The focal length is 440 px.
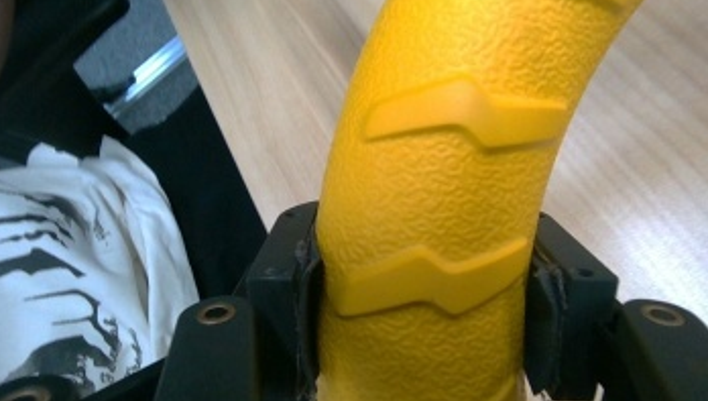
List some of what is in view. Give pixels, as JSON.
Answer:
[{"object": "ring", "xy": [450, 161]}]

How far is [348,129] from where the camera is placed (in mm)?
73

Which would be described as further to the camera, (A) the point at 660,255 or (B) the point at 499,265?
(A) the point at 660,255

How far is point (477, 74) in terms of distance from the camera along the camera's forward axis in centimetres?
6.1

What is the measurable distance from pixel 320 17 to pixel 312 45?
22mm

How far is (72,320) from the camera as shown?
0.298 meters

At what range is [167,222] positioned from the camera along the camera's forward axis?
351 mm

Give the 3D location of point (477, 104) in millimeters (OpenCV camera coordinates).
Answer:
(17, -13, 62)

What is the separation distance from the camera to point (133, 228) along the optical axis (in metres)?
0.350

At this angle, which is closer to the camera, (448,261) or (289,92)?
(448,261)

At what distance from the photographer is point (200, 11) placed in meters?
0.354

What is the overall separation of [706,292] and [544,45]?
175 mm

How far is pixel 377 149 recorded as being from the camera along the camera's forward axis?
0.068 m

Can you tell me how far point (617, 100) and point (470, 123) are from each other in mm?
188

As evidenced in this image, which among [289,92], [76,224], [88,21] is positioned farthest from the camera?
[88,21]

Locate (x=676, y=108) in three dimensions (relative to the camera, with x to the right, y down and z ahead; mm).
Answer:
(149, -42, 197)

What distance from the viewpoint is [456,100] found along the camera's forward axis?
0.062 meters

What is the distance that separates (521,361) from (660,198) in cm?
15.7
